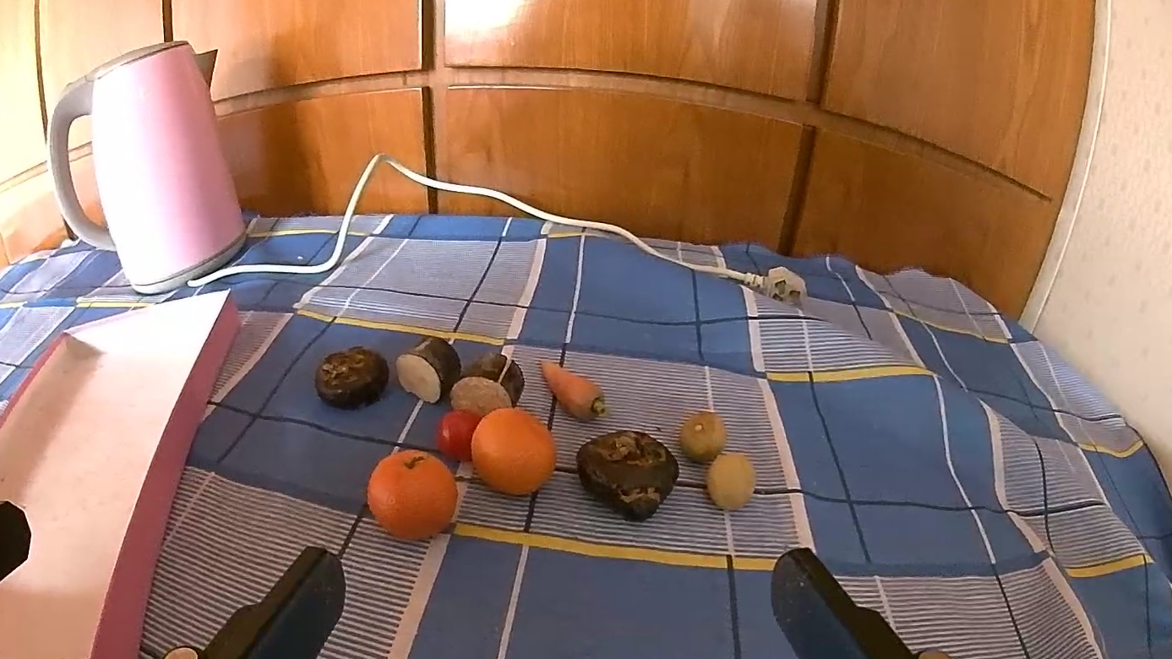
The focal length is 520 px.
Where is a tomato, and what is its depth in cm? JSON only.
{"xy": [457, 426], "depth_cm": 25.4}
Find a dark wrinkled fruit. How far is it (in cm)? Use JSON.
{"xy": [631, 471], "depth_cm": 23.0}
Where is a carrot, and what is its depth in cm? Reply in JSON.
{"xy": [579, 395], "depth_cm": 28.5}
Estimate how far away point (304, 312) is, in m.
0.357
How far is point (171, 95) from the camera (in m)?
0.310
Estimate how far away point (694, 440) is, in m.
0.260
